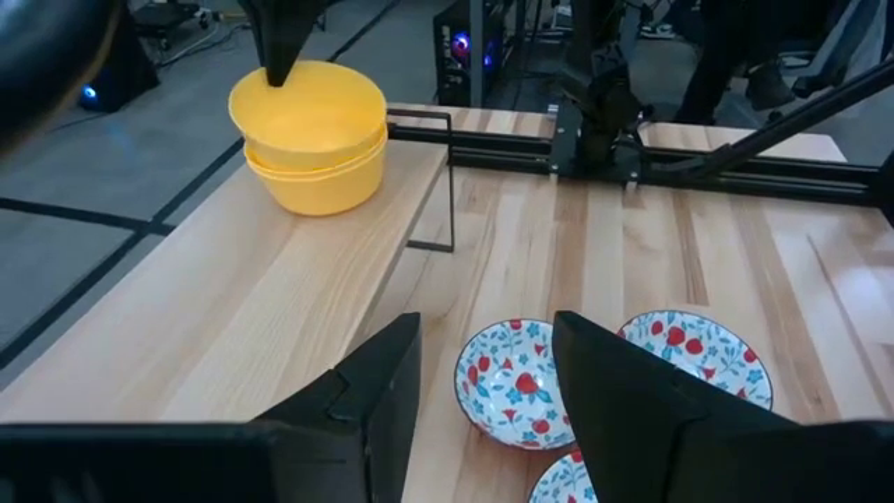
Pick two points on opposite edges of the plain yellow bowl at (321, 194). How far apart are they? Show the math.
Actual size ≈ 9.2 cm
Opposite edges: (267, 189), (381, 176)
Size in the image = sqrt((381 - 267)^2 + (189 - 176)^2) = 115 px
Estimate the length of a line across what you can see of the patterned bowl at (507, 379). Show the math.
Actual size ≈ 10.5 cm
Opposite edges: (496, 322), (521, 447)
Size in the image = sqrt((521 - 496)^2 + (447 - 322)^2) = 127 px
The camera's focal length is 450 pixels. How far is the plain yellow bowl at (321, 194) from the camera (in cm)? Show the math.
Distance from the camera = focal length * actual size / size in the image = 450 * 9.2 / 115 = 36.0 cm
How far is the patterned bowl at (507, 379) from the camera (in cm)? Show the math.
Distance from the camera = focal length * actual size / size in the image = 450 * 10.5 / 127 = 37.2 cm
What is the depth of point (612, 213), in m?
0.598
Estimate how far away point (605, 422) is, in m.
0.079
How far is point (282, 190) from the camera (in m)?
0.358
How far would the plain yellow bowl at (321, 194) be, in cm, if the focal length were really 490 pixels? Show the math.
Distance from the camera = focal length * actual size / size in the image = 490 * 9.2 / 115 = 39.2 cm
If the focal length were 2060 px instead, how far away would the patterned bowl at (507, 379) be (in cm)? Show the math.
Distance from the camera = focal length * actual size / size in the image = 2060 * 10.5 / 127 = 170.3 cm
